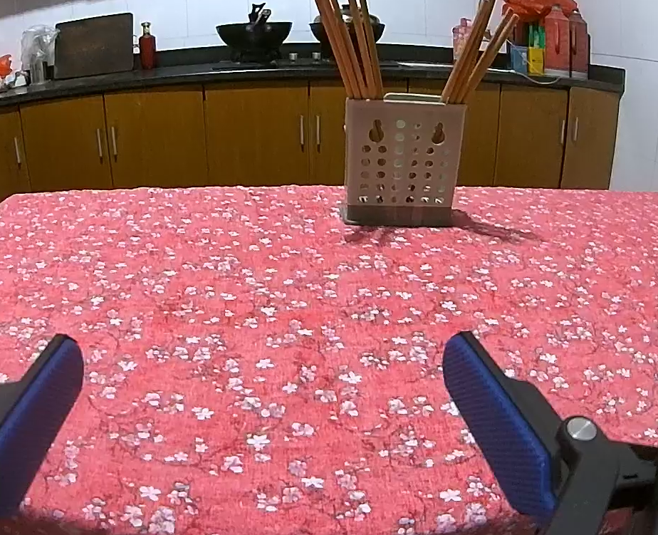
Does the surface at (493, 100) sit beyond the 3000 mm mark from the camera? No
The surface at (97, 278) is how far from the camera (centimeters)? 35.9 cm from the camera.
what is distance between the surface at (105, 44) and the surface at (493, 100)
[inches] Best guess: 69.4 in.
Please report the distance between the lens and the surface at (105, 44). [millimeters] Somewhere near 1661 mm.
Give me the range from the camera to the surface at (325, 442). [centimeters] Looks like 22.4 cm.
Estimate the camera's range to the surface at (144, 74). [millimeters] Roughly 1495 mm from the viewpoint.
